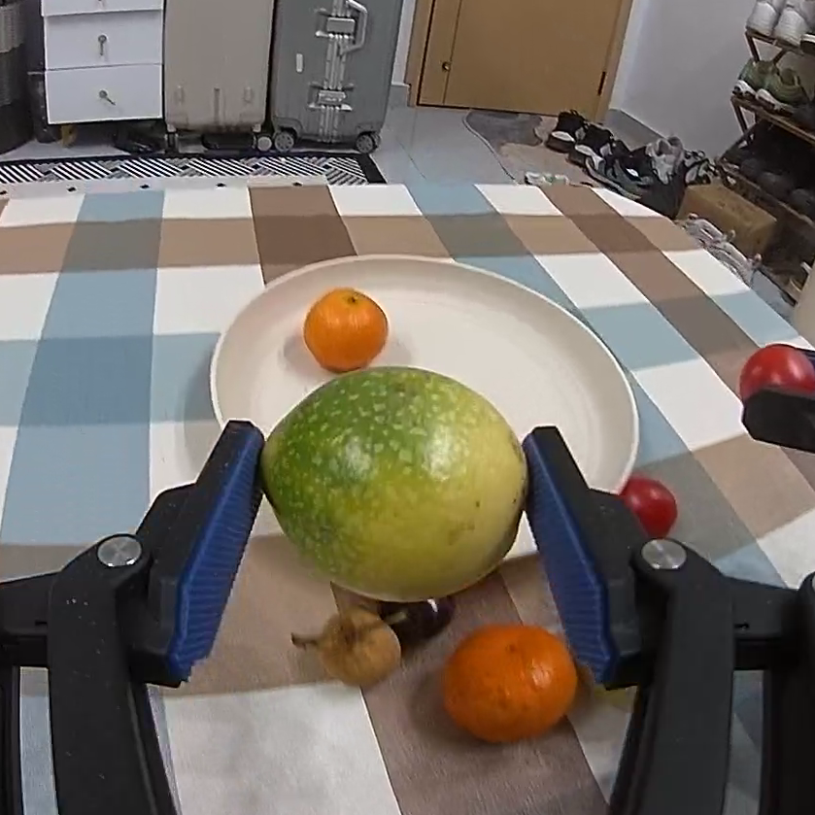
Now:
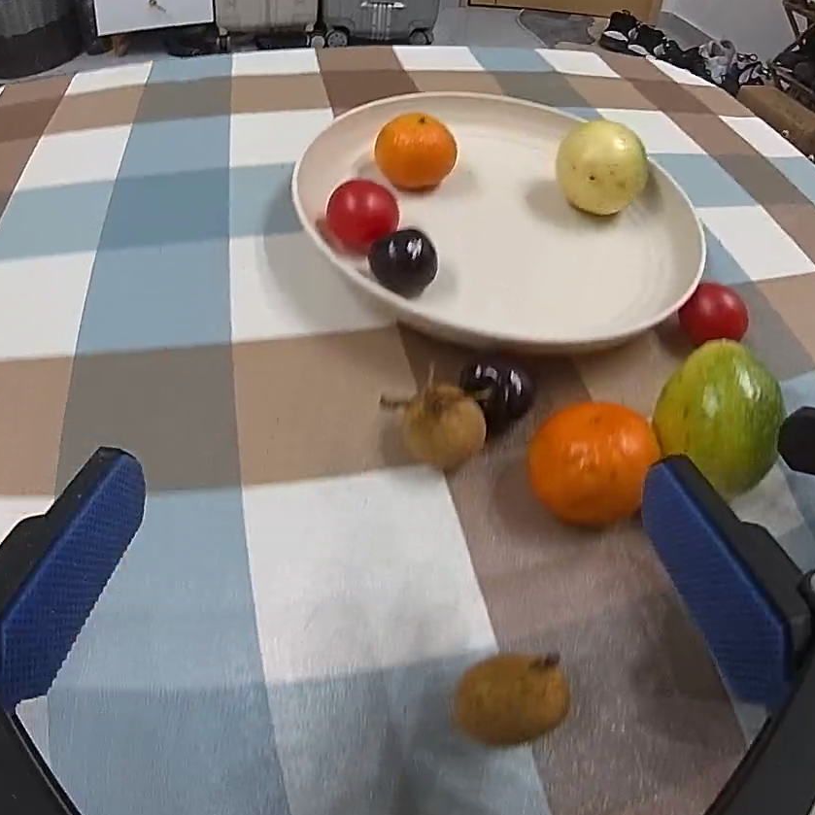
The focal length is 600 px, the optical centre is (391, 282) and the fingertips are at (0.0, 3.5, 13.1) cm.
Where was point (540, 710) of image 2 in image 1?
out of view
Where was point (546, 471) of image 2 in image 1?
[460, 694]
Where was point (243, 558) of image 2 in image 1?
[166, 759]
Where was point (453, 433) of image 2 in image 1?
[366, 661]
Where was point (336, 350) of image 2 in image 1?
[254, 557]
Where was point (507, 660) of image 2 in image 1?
out of view
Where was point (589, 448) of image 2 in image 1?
[501, 684]
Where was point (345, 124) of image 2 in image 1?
[272, 295]
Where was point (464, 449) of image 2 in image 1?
[378, 672]
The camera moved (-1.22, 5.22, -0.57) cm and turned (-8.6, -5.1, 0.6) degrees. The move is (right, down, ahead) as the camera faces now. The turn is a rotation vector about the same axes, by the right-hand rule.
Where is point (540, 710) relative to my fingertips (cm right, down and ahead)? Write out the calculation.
In image 1: out of view, so can't triangulate
Depth by eye ≈ 13.0 cm
Right of the camera ≈ 4.1 cm
Down from the camera ≈ 11.8 cm
Offset = (right, down, depth) − fingertips = (4.1, 11.8, 13.0) − (0.0, 3.5, 13.1) = (4.1, 8.3, -0.1) cm
Between the fingers? no
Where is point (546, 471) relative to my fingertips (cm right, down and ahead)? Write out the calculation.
In image 1: (460, 694)
Lens distortion: too large to triangulate
Depth by eye ≈ 19.5 cm
Right of the camera ≈ 5.3 cm
Down from the camera ≈ 6.5 cm
Offset = (right, down, depth) − fingertips = (5.3, 6.5, 19.5) − (0.0, 3.5, 13.1) = (5.3, 3.0, 6.4) cm
Between the fingers? no
